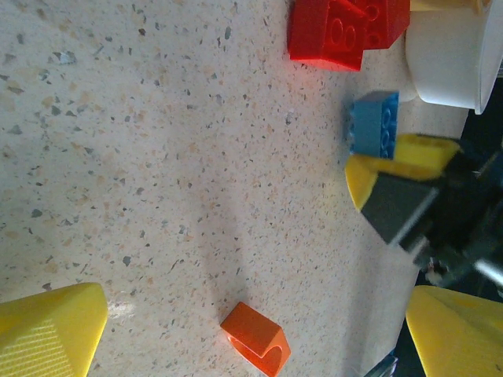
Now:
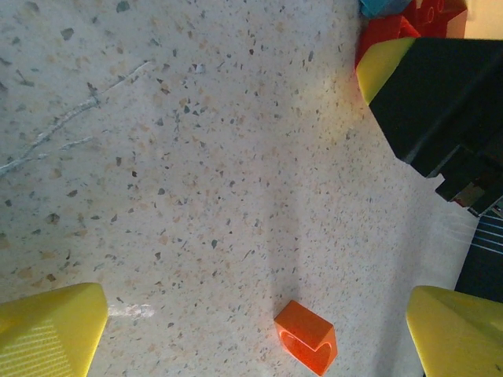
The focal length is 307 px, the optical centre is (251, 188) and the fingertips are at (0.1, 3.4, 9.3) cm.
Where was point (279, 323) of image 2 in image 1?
[225, 329]
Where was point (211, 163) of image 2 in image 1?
[106, 171]
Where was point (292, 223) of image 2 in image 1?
[229, 223]
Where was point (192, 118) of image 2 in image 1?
[66, 121]
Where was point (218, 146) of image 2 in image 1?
[112, 150]
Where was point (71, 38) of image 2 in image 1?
out of view
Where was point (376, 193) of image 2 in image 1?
[329, 177]
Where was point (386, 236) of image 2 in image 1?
[345, 218]
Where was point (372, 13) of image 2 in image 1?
out of view
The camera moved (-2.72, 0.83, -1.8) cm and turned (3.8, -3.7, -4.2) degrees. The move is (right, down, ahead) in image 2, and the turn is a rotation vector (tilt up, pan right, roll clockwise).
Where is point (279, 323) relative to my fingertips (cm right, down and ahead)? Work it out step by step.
In image 1: (225, 329)
Lens distortion: small
With the camera's turn undone = (225, 329) rotated by (-3.8, 3.7, 4.2) degrees = (233, 352)
Shift in x = 233 - 279 = -46 px
Pixels from centre = 233 - 251 = -18 px
Depth = (focal length × move right - pixels from centre × move ahead) / shift = (307 × (-2.72) - (-18) × (-1.8)) / (-46) = (-835.04 - 32.4) / (-46) = -867.44 / (-46) = 18.9 cm
Right of the camera = (x - centre x) × depth / focal length = (279 - 251) × 18.9 / 307 = 1.7 cm
Down from the camera = (y - centre y) × depth / focal length = (323 - 188) × 18.9 / 307 = 8.3 cm
From the fingertips = (right, down, depth) - fingertips = (1.7, 8.3, 18.9) - (0.1, 3.4, 9.3) = (1.6, 4.9, 9.6) cm
Would closing now pinch that exact spot? no
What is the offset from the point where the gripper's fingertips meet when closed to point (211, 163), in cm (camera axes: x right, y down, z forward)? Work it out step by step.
In image 1: (106, 171)
Lens distortion: small
With the camera's turn undone = (106, 171) rotated by (-3.8, 3.7, 4.2) degrees = (131, 182)
Shift in x = 131 - 211 = -80 px
Pixels from centre = 131 - 251 = -120 px
Depth = (focal length × move right - pixels from centre × move ahead) / shift = (307 × (-2.72) - (-120) × (-1.8)) / (-80) = (-835.04 - 216) / (-80) = -1051.04 / (-80) = 13.1 cm
Right of the camera = (x - centre x) × depth / focal length = (211 - 251) × 13.1 / 307 = -1.7 cm
Down from the camera = (y - centre y) × depth / focal length = (163 - 188) × 13.1 / 307 = -1.1 cm
From the fingertips = (right, down, depth) - fingertips = (-1.7, -1.1, 13.1) - (0.1, 3.4, 9.3) = (-1.8, -4.5, 3.8) cm
Would closing now pinch that exact spot? no
